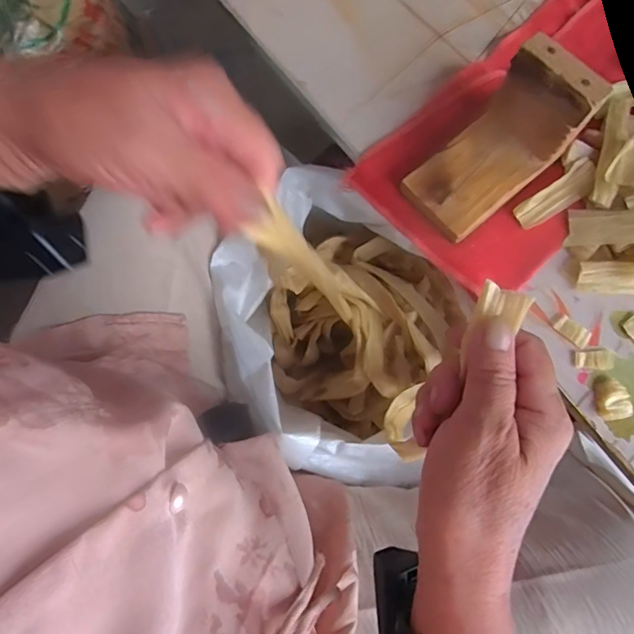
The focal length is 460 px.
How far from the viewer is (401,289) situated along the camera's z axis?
527mm

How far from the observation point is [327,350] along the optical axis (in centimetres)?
60.2

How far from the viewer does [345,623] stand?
0.321 m

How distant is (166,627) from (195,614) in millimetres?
20

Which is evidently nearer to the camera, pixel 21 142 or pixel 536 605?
pixel 21 142

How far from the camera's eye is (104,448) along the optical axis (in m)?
0.177

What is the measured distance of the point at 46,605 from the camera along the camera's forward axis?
0.435ft

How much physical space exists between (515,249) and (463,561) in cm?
22.5

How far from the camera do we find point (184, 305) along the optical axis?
43.0cm

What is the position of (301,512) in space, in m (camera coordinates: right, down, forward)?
(-0.012, 0.147, 0.346)

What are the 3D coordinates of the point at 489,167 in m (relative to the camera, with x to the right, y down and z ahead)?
(0.126, -0.109, 0.335)

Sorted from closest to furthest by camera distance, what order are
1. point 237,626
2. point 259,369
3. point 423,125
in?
point 237,626 → point 423,125 → point 259,369

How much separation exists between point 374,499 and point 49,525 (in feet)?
1.045

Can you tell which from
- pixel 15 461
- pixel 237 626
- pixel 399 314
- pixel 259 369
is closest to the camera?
pixel 15 461

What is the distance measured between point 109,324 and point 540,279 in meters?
0.347

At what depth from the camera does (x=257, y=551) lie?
21.3cm

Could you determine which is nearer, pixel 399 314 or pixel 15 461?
pixel 15 461

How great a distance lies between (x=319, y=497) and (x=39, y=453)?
0.286 meters

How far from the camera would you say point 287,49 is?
1.285 feet

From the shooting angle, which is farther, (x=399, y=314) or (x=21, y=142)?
(x=399, y=314)

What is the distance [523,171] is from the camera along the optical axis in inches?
13.10

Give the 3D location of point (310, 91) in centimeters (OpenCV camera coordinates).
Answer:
(-0.6, -18.9, 38.5)

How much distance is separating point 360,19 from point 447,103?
115 millimetres
